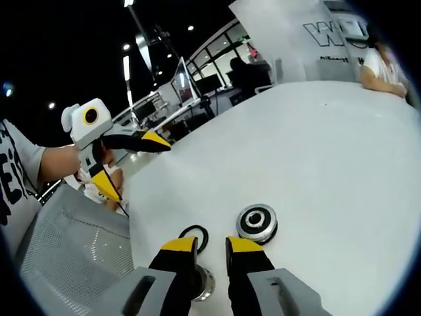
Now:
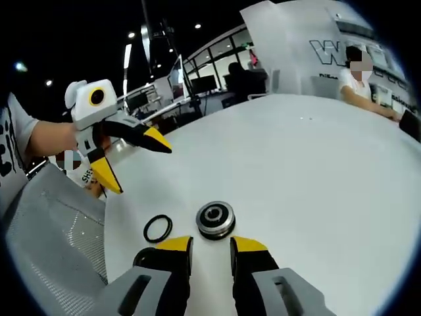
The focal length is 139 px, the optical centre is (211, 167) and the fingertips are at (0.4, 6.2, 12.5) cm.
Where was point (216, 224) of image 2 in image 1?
[259, 229]
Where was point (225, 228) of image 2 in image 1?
[269, 233]
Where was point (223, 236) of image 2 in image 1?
[265, 242]
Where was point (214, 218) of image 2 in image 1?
[256, 223]
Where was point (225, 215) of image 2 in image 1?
[267, 219]
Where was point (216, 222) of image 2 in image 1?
[258, 227]
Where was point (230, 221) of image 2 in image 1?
[273, 225]
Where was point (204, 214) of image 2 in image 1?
[245, 220]
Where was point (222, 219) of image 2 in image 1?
[265, 224]
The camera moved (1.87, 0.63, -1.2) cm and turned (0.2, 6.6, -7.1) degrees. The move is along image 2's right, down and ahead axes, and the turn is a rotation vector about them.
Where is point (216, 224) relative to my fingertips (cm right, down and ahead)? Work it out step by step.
Match in image 1: (259, 229)
Lens distortion: too large to triangulate
Depth ≈ 13.1 cm
Right of the camera ≈ 0.5 cm
Down from the camera ≈ 5.6 cm
From the fingertips = (right, down, depth) - fingertips = (0.5, 5.6, 13.1) - (0.4, 6.2, 12.5) = (0.1, -0.6, 0.6) cm
Would the fingertips close on that exact spot? maybe
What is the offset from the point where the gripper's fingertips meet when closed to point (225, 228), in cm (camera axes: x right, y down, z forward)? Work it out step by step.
Match in image 1: (269, 233)
Lens distortion: too large to triangulate
Depth ≈ 12.8 cm
Right of the camera ≈ 1.4 cm
Down from the camera ≈ 6.0 cm
From the fingertips = (right, down, depth) - fingertips = (1.4, 6.0, 12.8) - (0.4, 6.2, 12.5) = (1.0, -0.2, 0.3) cm
Would the fingertips close on that exact spot? yes
